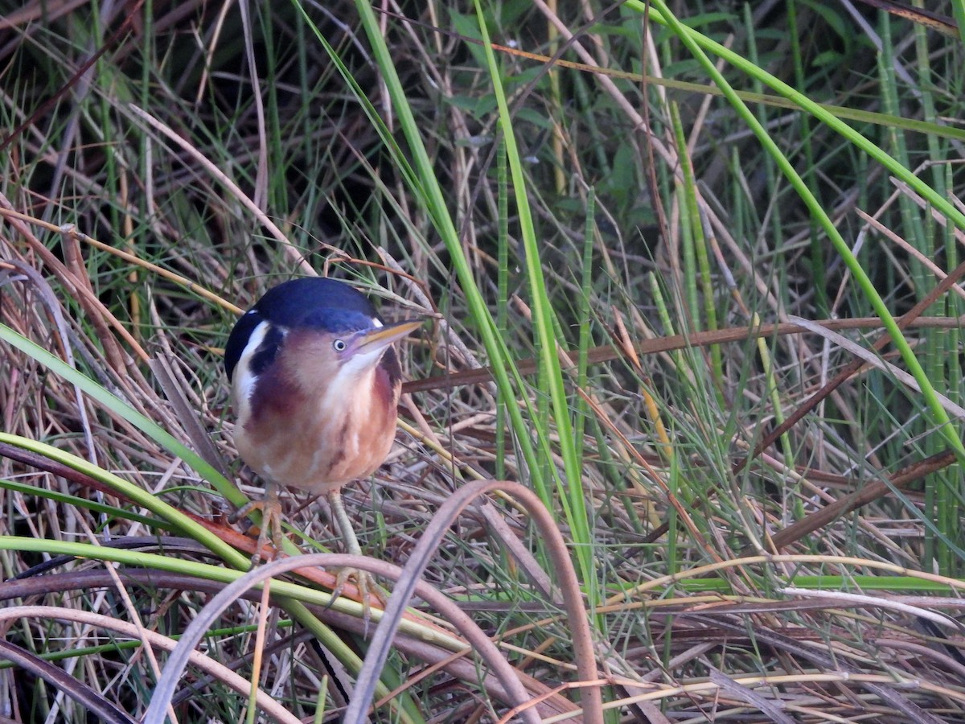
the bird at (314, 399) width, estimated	8.7 centimetres
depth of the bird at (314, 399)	88.1 centimetres
